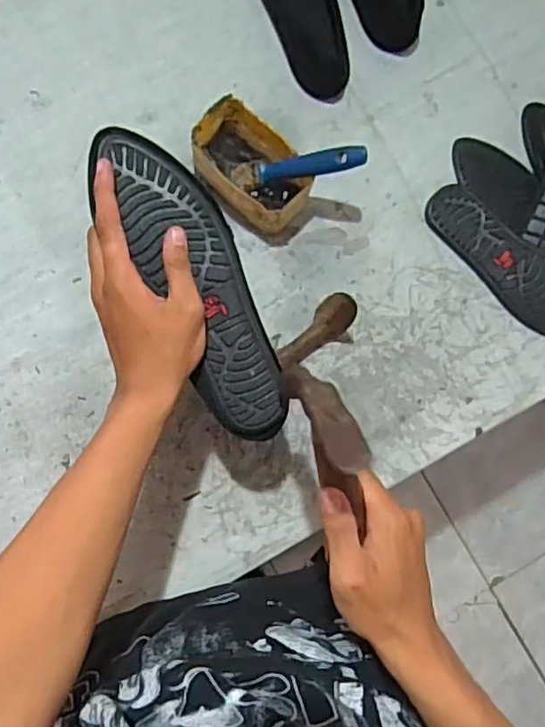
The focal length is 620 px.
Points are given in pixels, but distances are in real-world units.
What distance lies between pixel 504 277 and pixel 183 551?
45.6 cm

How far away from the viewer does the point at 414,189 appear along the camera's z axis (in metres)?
0.726

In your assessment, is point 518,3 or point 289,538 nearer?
point 289,538

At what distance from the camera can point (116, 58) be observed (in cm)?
71.8

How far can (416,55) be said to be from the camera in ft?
2.478

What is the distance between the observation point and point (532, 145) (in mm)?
737

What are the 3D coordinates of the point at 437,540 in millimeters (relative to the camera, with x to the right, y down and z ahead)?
(384, 416, 1429)

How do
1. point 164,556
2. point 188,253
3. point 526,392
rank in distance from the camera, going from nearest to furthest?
point 188,253
point 164,556
point 526,392

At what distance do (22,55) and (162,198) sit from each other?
15.00 inches

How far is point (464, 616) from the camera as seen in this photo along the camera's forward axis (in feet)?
4.656

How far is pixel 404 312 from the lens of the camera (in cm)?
70.3

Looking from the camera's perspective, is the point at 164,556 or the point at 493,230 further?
the point at 493,230

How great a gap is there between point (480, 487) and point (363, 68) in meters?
1.009

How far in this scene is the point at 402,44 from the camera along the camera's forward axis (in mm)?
754

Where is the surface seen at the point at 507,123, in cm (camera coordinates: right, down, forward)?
(26.3, -26.5, 74.7)

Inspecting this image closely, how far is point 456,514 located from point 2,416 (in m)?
1.100

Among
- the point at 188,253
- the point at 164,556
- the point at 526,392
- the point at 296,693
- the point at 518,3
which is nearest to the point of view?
the point at 296,693

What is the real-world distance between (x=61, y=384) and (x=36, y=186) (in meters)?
0.221

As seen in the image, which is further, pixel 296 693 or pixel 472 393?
pixel 472 393

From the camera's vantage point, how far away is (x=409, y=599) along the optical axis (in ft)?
1.323

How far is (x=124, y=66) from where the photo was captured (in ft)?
2.352

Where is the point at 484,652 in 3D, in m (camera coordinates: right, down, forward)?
(0.495, 0.677, 1.409)

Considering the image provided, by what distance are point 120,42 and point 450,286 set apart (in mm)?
453
